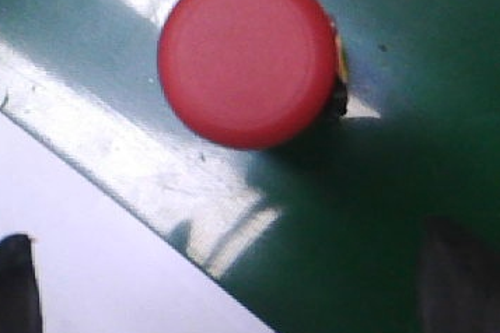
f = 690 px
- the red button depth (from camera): 5 inches
